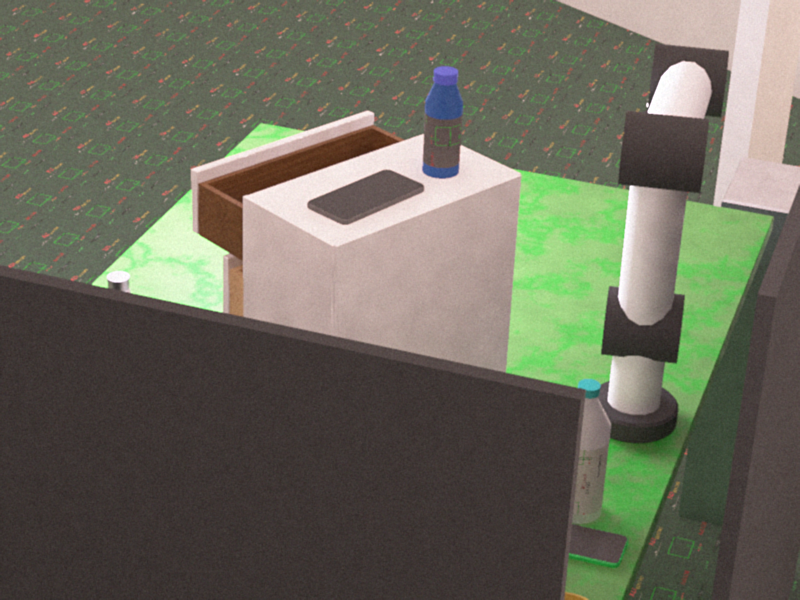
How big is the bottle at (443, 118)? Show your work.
Actual span ≈ 14.3 cm
Endpoints: (440, 178), (446, 67)
Span in the image = √((446 - 440)² + (178 - 67)²) = 111 px
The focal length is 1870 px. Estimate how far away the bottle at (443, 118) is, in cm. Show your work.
Distance = focal length × actual span / span in the image = 1870 × 14.3 / 111 = 240.9 cm
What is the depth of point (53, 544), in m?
2.095
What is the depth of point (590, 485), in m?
2.562
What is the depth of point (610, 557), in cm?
251.3
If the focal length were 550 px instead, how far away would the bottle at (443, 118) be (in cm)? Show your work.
Distance = focal length × actual span / span in the image = 550 × 14.3 / 111 = 70.9 cm
